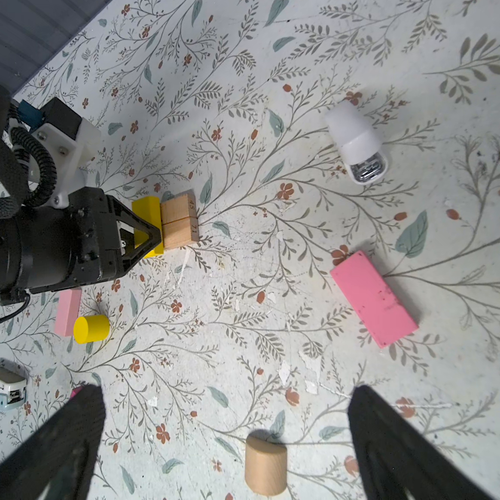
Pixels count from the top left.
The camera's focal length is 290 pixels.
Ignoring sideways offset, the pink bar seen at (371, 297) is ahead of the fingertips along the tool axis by 0.102 meters.
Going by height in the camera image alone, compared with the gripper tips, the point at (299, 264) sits higher.
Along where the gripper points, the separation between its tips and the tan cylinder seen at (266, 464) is 0.066 meters.
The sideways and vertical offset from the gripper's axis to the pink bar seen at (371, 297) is 0.105 meters to the right and 0.042 meters down.
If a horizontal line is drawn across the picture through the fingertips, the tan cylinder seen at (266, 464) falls below it.
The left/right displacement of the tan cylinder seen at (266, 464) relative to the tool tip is 0.033 meters to the right.
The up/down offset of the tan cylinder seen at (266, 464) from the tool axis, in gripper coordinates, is 0.167 meters down.
